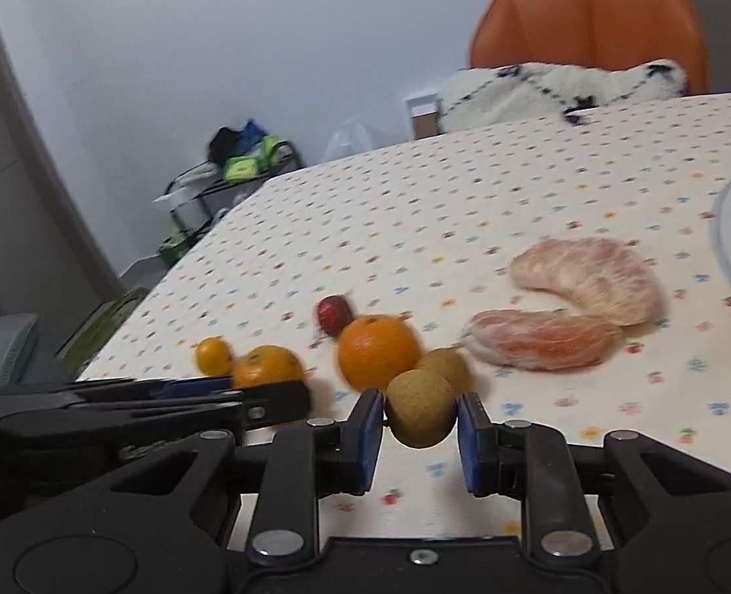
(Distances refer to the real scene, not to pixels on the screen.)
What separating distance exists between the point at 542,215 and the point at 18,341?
1.562m

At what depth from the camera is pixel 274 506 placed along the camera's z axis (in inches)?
2.68

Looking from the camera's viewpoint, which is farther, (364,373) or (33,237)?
(33,237)

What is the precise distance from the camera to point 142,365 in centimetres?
35.4

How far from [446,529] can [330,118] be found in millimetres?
1902

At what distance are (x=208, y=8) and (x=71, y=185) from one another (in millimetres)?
1392

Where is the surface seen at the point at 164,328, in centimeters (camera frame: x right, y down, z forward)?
(-17.1, 2.7, 39.4)

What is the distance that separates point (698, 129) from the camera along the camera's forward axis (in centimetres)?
34.6

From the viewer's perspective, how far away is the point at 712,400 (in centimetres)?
15.9

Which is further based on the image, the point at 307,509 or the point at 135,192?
the point at 135,192

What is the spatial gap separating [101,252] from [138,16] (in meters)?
1.381

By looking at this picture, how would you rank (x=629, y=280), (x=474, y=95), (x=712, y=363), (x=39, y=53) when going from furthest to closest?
(x=39, y=53), (x=474, y=95), (x=629, y=280), (x=712, y=363)

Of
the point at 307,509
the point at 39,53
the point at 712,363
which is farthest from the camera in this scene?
the point at 39,53

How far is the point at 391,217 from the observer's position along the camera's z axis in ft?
1.325

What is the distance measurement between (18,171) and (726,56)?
329.9 cm

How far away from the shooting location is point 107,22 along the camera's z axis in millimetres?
1858

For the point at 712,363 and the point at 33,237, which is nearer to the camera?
the point at 712,363

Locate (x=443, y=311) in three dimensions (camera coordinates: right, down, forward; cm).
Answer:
(4.4, 0.8, 27.7)

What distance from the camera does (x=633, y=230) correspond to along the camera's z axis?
269 mm

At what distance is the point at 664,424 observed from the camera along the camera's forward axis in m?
0.163

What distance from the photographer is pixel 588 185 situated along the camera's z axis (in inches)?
13.15

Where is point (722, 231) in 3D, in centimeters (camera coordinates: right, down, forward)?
(16.0, -2.9, 17.8)

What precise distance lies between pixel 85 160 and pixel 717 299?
2950 millimetres
